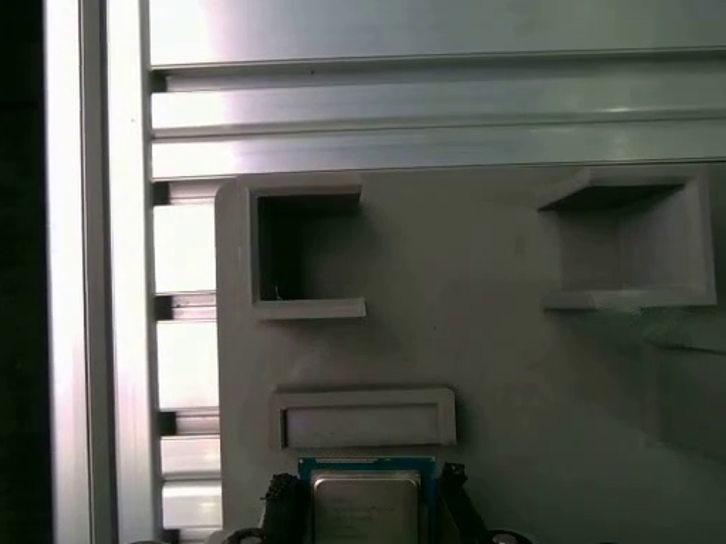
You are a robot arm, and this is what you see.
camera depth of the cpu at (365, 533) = 14.4cm.
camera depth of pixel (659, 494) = 19.0cm.
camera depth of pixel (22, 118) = 102.8cm.
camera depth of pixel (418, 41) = 20.1cm.
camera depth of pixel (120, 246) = 19.3cm.
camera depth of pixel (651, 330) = 19.3cm.
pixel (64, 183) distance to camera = 19.2cm.
